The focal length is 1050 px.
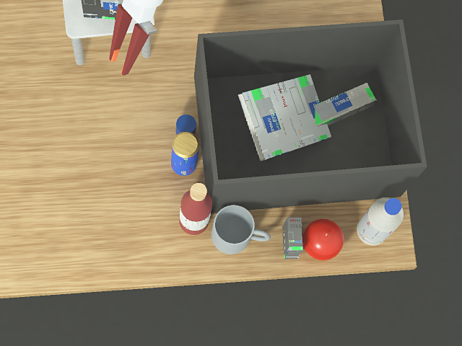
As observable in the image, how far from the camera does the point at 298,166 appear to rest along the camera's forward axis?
7.113ft

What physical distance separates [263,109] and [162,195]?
0.274 metres

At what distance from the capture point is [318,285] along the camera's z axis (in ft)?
9.562

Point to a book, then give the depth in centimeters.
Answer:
[283,117], 210.2 centimeters

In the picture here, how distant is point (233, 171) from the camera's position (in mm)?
2155

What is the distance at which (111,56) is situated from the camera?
1.831 meters

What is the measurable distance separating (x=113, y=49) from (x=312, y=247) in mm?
567

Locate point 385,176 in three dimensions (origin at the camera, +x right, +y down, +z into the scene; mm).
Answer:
(293, 6, 1992)

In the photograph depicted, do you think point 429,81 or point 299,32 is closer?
point 299,32

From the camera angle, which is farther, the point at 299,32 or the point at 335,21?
the point at 335,21

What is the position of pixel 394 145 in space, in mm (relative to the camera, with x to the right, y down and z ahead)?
(335, -57, 2149)

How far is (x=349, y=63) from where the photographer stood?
7.251 ft

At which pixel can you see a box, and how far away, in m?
[292, 238], 2.040 m

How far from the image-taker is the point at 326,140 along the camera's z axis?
7.180ft

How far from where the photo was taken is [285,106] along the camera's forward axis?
211.2cm

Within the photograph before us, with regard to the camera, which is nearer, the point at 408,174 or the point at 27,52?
the point at 408,174

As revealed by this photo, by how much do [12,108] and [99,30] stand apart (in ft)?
0.854

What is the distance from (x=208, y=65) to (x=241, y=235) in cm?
35.3

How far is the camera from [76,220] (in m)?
2.106
